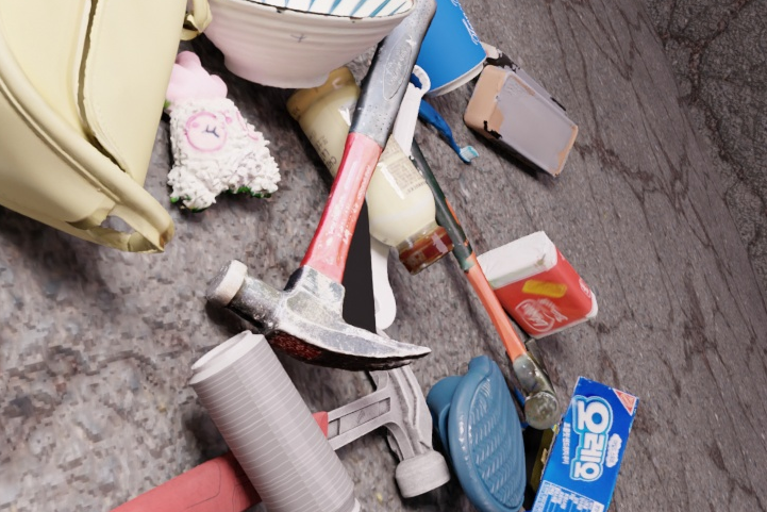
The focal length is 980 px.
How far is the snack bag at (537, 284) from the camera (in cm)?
95.1
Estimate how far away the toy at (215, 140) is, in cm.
61.3
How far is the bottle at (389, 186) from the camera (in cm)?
72.9
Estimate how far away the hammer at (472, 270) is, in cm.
86.0
